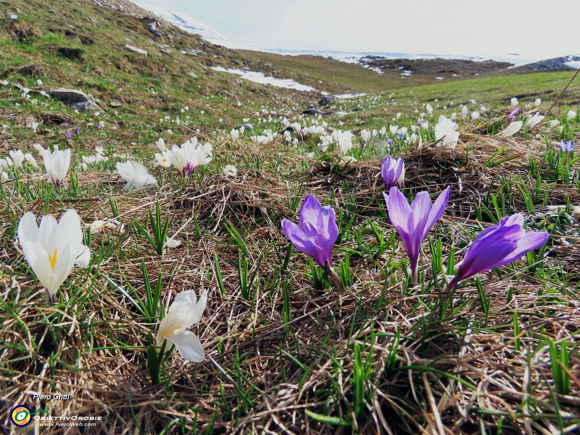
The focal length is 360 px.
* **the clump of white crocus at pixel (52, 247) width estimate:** 3.1 cm
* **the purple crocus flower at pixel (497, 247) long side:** 5.6 cm
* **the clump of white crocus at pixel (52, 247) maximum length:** 4.6 cm
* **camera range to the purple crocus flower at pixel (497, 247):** 18.6 cm
